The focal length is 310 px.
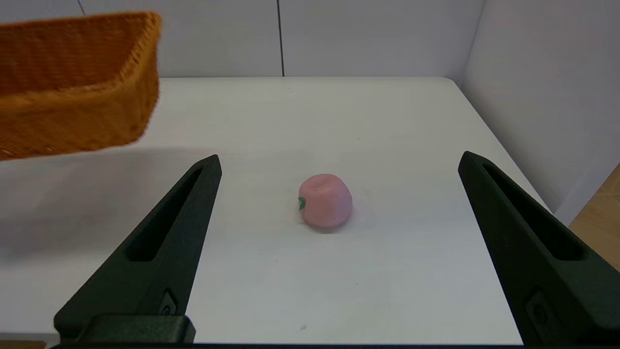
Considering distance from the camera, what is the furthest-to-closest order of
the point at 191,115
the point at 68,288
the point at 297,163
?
the point at 191,115
the point at 297,163
the point at 68,288

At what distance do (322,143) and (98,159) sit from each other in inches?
13.40

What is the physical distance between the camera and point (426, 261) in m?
0.32

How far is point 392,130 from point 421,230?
20.9cm

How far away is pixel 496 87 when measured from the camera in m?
0.54

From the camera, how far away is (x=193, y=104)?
60.3 cm

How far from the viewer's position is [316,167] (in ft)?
1.44

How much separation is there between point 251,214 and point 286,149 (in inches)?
5.55

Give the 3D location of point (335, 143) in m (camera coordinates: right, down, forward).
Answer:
(0.038, -0.048, 0.483)

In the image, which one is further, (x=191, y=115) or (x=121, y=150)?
(x=191, y=115)

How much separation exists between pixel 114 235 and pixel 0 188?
21.4 centimetres

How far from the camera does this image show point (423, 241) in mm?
336

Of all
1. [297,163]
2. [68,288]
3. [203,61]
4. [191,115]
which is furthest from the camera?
[203,61]

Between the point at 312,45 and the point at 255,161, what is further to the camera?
the point at 312,45

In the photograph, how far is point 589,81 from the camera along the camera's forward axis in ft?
1.17

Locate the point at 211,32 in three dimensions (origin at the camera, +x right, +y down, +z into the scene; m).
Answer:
(-0.199, -0.286, 0.627)

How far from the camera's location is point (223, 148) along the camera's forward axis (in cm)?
48.3

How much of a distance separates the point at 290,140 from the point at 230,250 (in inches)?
8.53

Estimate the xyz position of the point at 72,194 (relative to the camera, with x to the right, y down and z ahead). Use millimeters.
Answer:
(-315, 26, 411)

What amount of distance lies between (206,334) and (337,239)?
0.15 meters

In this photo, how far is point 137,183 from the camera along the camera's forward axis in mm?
425

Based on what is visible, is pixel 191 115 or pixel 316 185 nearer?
pixel 316 185

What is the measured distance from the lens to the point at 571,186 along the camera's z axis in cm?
37.9
